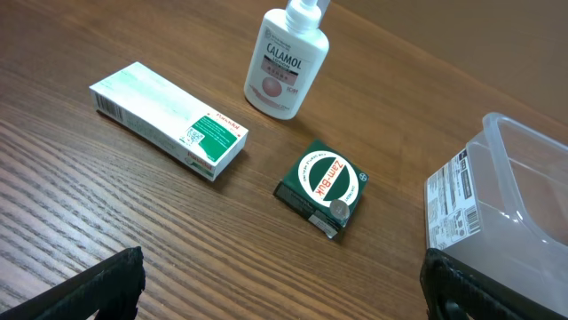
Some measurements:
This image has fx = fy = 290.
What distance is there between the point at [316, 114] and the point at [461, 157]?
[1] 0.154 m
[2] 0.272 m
1
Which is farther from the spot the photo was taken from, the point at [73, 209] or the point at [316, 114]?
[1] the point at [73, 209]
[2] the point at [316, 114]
2
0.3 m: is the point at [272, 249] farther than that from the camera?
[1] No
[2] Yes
1
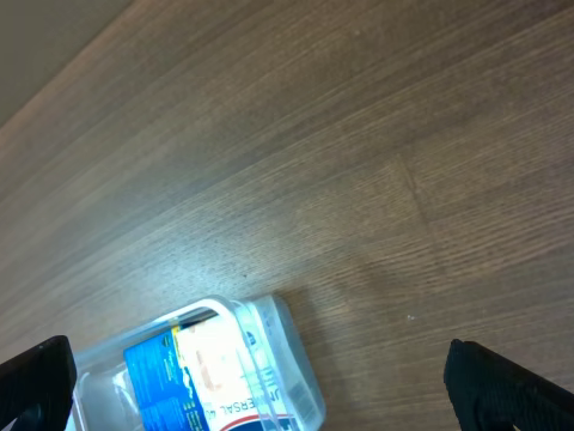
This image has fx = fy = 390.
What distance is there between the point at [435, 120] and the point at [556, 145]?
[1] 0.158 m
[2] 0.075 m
2
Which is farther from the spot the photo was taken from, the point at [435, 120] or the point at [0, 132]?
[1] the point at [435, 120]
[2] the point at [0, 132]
2
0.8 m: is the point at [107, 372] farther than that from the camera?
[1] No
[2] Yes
1
